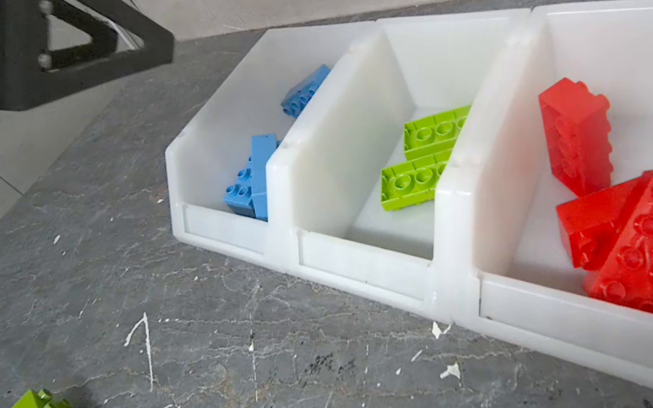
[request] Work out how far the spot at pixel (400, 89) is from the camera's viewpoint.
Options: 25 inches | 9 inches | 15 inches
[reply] 15 inches
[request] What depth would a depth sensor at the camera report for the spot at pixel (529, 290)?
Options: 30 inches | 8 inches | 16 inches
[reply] 8 inches
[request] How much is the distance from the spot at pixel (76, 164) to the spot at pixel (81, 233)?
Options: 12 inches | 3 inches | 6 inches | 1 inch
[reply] 6 inches
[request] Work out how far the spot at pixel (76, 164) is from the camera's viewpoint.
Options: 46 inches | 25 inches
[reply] 25 inches
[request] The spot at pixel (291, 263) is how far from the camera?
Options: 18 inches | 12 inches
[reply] 12 inches
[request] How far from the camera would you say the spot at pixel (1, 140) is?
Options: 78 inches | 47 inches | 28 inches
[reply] 28 inches
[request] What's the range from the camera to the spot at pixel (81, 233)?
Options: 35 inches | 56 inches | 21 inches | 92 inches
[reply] 21 inches
